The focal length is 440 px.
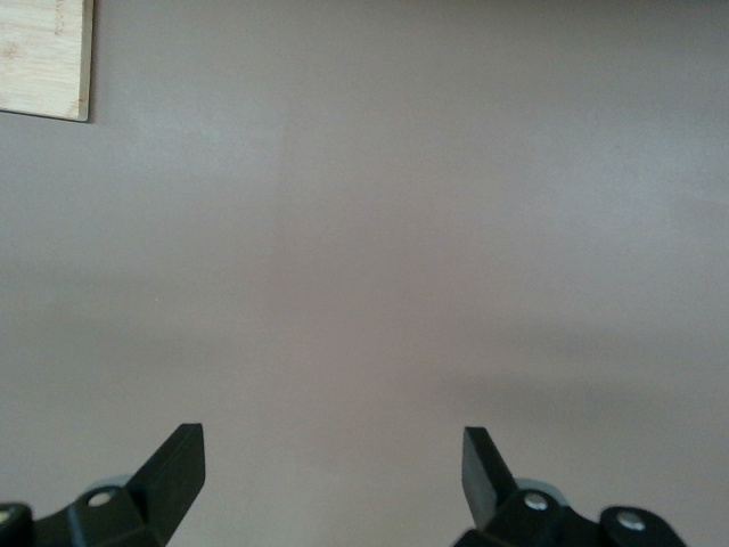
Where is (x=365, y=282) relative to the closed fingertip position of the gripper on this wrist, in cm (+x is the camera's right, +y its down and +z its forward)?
(0.8, -5.2, 37.0)

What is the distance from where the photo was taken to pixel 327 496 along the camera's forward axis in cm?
57.4

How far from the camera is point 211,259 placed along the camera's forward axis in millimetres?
538

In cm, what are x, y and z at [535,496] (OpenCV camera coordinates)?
(4.0, 5.2, 10.3)

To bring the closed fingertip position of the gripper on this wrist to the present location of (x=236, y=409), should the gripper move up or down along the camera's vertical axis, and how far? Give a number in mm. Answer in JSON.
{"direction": "down", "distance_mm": 112}

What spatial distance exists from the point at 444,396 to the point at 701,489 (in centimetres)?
34.5

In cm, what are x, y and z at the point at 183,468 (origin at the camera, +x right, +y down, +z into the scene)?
(-5.6, 5.9, 13.4)

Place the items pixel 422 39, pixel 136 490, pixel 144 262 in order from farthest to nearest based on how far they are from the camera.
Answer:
pixel 144 262
pixel 422 39
pixel 136 490

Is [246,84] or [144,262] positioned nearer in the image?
[246,84]

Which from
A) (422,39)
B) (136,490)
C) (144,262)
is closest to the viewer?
(136,490)

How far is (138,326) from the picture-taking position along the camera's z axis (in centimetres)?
55.4

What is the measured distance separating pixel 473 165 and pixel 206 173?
0.32 m

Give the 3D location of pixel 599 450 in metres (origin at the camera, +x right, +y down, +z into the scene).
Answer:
(0.292, 0.221, 0.550)

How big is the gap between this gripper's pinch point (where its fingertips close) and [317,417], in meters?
0.42

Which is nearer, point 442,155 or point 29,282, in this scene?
point 442,155

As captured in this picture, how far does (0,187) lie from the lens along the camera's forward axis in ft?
1.76

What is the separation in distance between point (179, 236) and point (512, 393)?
0.45 m

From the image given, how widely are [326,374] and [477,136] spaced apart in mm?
338

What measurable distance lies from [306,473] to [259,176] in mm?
382

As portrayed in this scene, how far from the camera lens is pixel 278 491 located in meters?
0.58

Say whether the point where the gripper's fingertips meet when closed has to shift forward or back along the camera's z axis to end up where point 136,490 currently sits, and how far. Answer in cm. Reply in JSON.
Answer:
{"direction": "back", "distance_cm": 5.0}

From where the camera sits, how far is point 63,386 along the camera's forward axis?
56.9 cm

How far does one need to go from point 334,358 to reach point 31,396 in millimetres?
404

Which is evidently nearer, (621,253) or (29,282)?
(621,253)

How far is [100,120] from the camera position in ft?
1.71

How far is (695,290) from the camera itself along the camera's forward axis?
0.52 meters

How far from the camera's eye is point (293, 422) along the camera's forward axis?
56.2 cm
